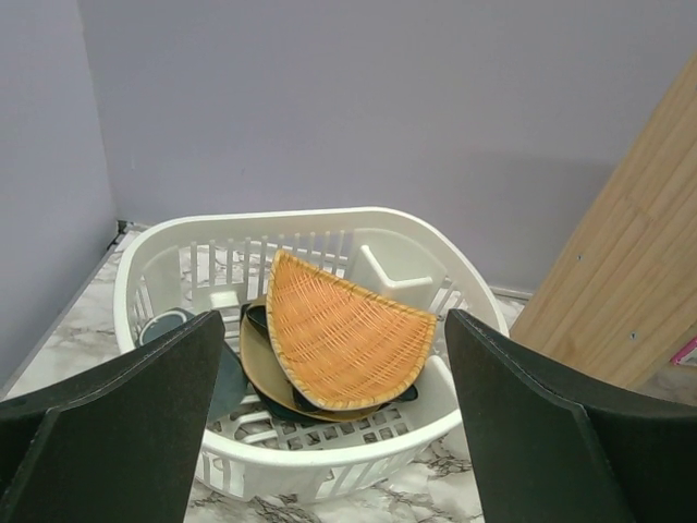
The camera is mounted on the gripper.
Q: Before grasping the white basket @ (x=199, y=264), does the gripper need to go left?
A: Yes.
Q: how far ahead along the gripper direction is the white basket @ (x=199, y=264)
A: 10.6 in.
Q: From this vantage point, how far off is the orange woven wedge @ (x=352, y=348)?
A: 20.6 in.
